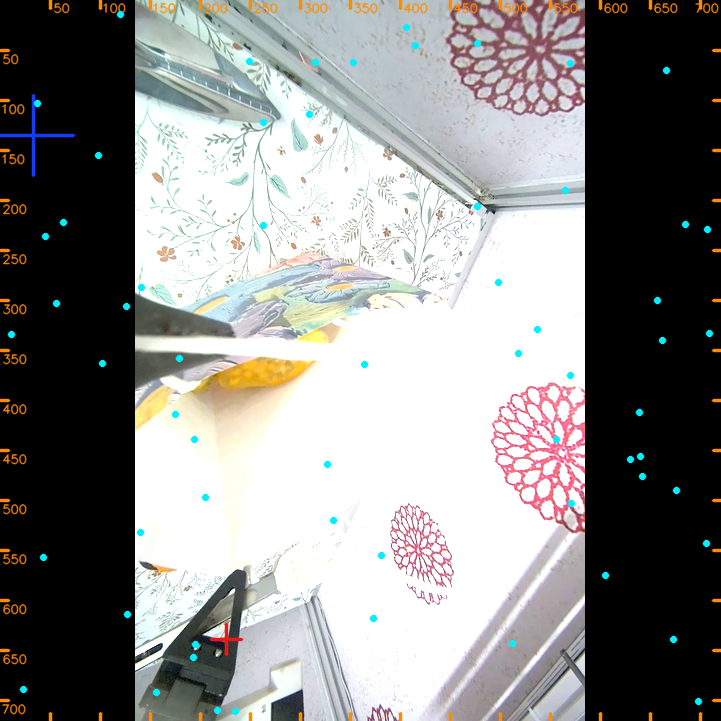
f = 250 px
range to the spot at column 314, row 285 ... 7 inches
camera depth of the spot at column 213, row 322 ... 3 inches
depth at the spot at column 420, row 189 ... 16 inches
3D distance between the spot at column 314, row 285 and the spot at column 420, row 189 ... 13 inches
